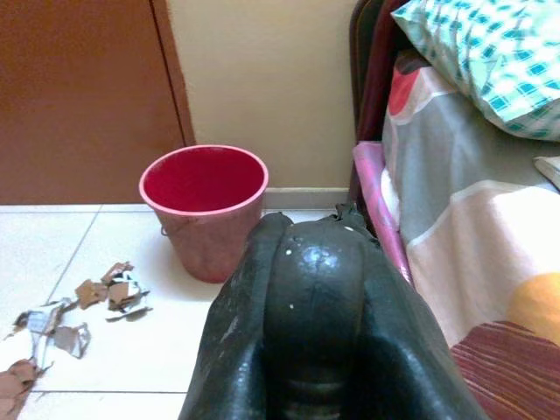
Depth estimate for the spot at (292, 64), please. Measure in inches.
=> I'd say 33.8 inches.
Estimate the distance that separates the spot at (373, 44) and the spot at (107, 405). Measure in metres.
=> Approximately 0.927 metres.
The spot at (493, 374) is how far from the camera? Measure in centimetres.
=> 35.7 centimetres.
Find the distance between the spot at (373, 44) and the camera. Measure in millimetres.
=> It's 719 millimetres away.
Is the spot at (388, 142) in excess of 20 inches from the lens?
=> Yes.
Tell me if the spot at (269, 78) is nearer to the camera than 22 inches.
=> No.
